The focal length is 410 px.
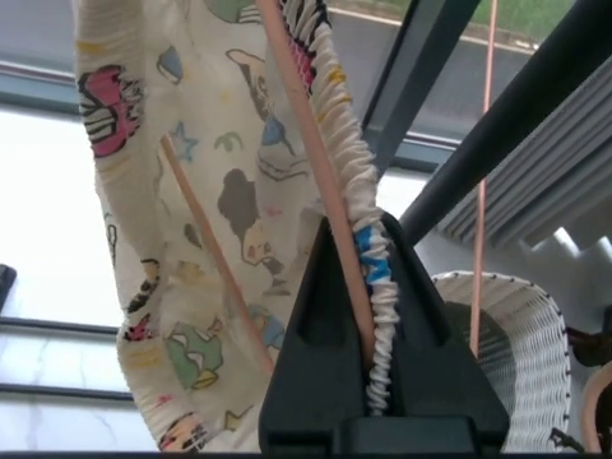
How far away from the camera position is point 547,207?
0.99m

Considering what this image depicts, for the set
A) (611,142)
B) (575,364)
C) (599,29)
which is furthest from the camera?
(575,364)

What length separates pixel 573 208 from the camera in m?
1.01

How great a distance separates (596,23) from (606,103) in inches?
29.36

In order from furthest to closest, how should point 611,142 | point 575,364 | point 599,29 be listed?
point 575,364
point 611,142
point 599,29

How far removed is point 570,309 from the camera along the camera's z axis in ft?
3.77

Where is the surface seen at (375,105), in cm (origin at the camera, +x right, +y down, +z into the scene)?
(18.4, -32.6, 108.4)

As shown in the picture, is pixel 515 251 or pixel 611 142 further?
pixel 515 251

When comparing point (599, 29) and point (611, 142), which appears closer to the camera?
point (599, 29)

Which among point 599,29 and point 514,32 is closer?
point 599,29

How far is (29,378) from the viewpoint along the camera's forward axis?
907 millimetres

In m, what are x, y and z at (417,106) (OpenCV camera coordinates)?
(0.252, -0.277, 0.926)

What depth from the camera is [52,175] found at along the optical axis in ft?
3.49

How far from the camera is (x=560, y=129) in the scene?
2.572 ft

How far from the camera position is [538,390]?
0.70 m

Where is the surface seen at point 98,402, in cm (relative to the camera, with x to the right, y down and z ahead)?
(-44.5, 37.2, 90.7)

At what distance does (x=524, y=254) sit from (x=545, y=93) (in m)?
1.17

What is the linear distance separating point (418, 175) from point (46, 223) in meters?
0.99

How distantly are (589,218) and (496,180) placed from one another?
0.36 m

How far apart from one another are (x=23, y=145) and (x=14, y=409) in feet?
2.07

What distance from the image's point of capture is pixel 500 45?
916 mm

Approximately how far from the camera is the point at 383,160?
1.10 meters

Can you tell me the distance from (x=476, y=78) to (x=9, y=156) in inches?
46.68
